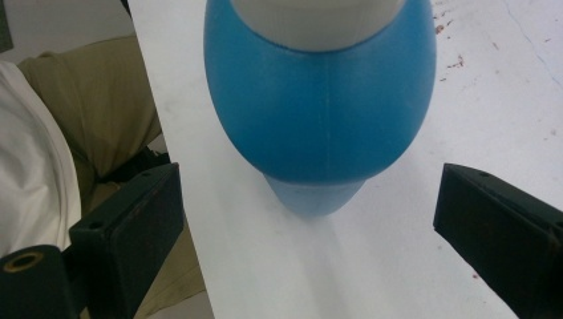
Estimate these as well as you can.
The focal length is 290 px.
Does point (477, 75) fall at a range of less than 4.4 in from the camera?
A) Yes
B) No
B
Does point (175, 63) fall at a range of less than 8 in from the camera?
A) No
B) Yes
A
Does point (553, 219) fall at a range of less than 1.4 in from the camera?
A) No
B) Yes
A
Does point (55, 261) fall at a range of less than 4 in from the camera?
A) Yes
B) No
A
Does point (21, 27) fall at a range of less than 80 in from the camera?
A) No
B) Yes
B
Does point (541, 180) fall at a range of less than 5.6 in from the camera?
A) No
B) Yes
A
